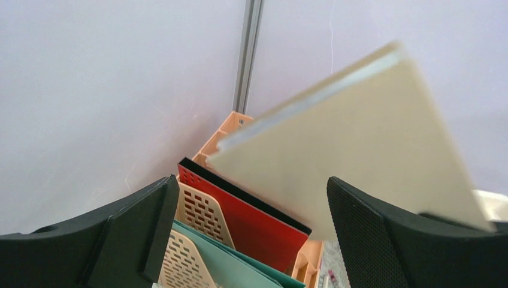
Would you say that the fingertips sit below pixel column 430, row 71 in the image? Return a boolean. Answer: true
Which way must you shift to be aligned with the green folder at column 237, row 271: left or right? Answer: left
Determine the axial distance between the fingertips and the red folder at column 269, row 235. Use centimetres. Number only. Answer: 8.7
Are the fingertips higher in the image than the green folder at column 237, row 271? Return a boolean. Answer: true
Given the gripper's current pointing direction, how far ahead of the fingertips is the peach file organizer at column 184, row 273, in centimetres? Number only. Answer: 4.3
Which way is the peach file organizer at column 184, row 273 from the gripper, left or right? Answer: left
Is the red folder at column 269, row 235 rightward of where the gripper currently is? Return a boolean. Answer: true
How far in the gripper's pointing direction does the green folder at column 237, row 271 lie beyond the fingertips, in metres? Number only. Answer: 0.024
